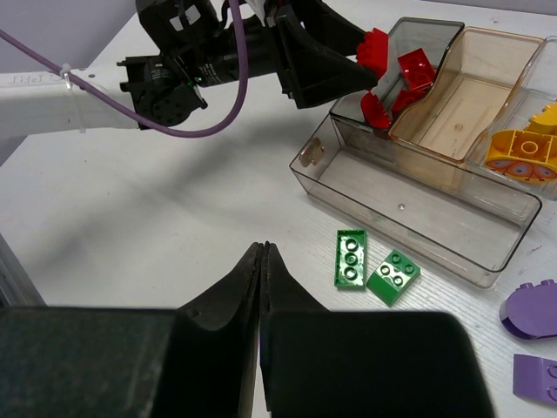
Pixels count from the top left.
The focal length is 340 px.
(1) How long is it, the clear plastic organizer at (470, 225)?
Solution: 9.4 inches.
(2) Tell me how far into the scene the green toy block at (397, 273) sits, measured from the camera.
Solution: 13.4 inches.
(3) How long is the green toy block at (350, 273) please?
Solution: 2.5 inches.
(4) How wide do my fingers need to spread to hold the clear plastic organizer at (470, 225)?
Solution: 3.8 inches.
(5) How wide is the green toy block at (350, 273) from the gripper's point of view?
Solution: 1.2 inches.
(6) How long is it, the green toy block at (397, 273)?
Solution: 1.9 inches.
